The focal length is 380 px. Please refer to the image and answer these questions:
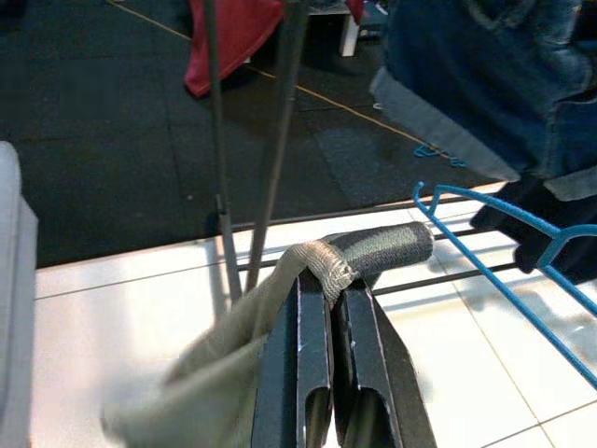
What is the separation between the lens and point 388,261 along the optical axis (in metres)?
0.100

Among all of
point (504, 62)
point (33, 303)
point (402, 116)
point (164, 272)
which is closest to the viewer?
point (504, 62)

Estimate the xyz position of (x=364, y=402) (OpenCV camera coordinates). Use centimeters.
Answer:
(1.2, 3.3, 6.8)

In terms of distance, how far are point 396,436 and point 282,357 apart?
0.081 ft

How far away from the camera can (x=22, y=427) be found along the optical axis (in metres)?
0.578

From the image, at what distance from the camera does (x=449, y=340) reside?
35.04 inches

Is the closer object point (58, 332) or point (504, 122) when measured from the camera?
point (504, 122)

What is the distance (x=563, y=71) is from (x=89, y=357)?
35.26 inches

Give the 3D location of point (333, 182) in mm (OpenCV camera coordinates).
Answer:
(97, -121, 1108)

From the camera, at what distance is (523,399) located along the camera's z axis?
0.834 metres

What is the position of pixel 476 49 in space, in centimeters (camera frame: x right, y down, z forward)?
(16.6, -16.4, 35.0)

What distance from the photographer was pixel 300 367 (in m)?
0.070

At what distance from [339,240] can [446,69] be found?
1.159 ft

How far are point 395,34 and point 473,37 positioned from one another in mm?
85

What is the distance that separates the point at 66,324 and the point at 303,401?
0.907 meters

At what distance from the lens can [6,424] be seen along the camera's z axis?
1.706 ft

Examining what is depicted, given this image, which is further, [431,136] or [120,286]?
[120,286]

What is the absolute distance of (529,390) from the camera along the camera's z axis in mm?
846

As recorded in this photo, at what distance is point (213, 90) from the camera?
0.618 meters

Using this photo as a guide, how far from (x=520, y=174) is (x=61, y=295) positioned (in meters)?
0.910

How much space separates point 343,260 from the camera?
92mm

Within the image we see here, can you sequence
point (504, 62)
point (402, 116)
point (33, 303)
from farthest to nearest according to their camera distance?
point (33, 303) > point (402, 116) > point (504, 62)

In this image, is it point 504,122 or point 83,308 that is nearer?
point 504,122
